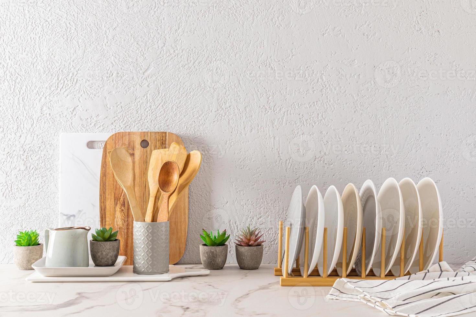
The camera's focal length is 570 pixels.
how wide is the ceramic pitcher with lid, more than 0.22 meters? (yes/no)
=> no
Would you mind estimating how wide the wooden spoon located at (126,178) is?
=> The width across the wooden spoon located at (126,178) works out to 0.05 meters.
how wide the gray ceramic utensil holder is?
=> In reality, the gray ceramic utensil holder is 0.09 meters wide.
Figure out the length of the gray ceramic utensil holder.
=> At its longest, the gray ceramic utensil holder measures roughly 0.14 meters.
